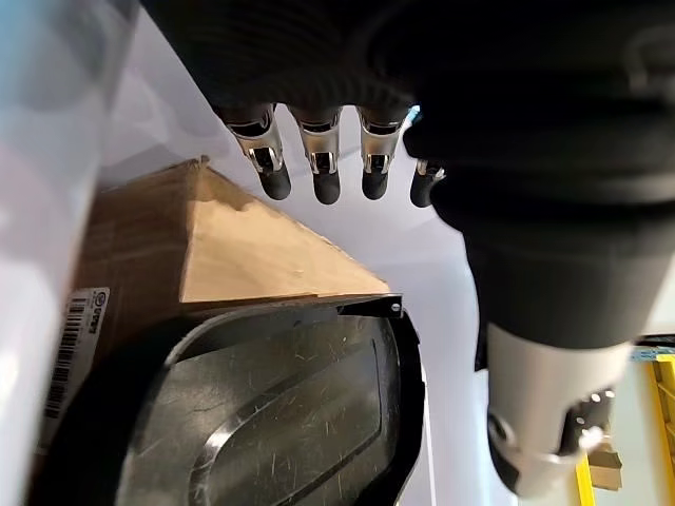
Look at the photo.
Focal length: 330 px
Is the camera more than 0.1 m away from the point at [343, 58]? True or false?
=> false
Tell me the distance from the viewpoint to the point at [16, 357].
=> Somewhere near 0.074 m.
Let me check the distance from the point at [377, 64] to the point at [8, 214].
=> Close to 0.084 m.
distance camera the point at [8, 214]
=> 0.072 m, roughly.
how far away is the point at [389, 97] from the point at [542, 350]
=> Around 0.062 m, point to point.
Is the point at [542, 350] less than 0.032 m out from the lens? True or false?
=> false
